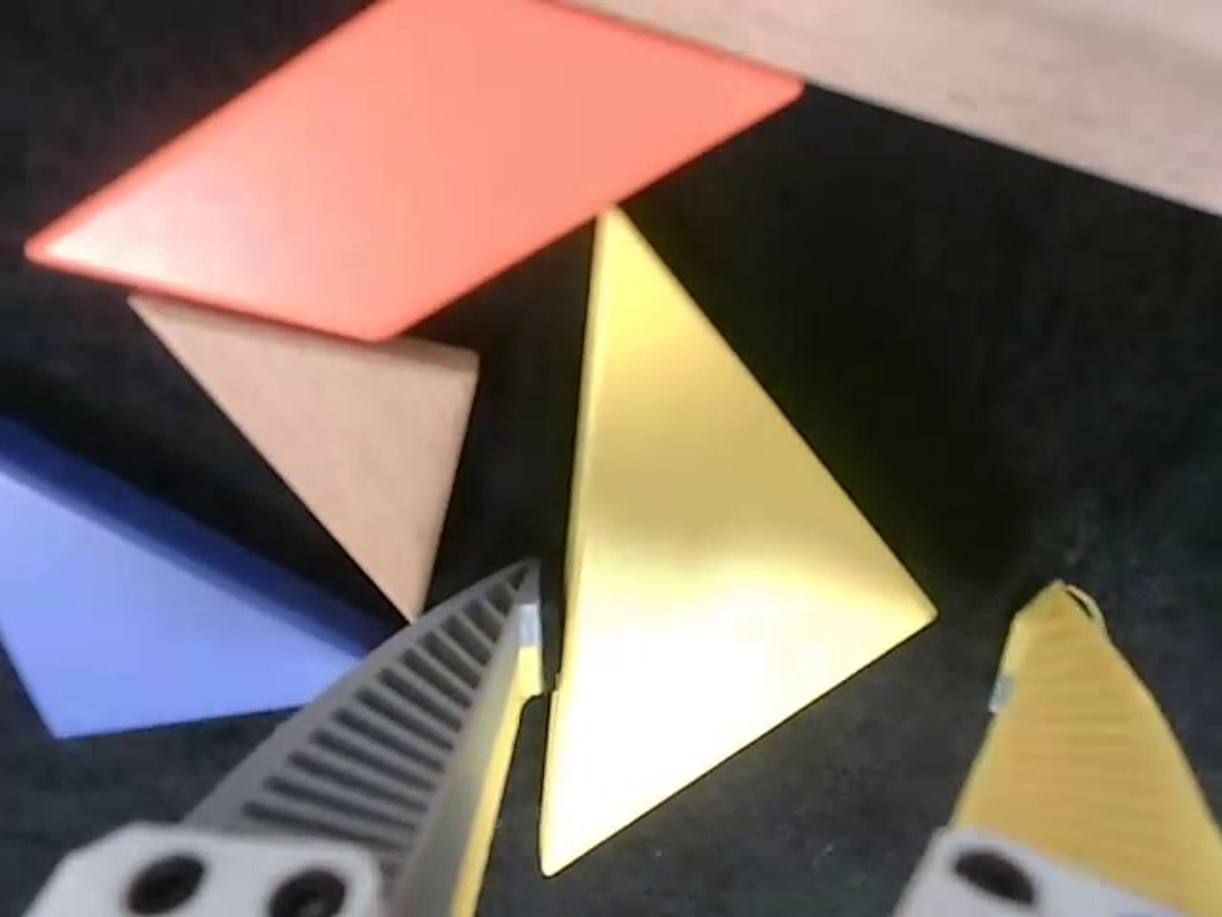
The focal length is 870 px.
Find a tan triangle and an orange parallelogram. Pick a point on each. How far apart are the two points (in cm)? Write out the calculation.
Tan triangle: at (335, 430), depth ≈ 10.3 cm
Orange parallelogram: at (421, 163), depth ≈ 9.0 cm
Offset across the image ≈ 3.0 cm
Depth offset = 10.3 - 9.0 = 1.3 cm
Distance = √(offset across the image² + depth offset²) = √(3.0² + 1.3²) = 3.3 cm
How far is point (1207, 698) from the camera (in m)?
0.139
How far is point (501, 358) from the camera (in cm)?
10.8
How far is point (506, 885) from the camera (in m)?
0.149
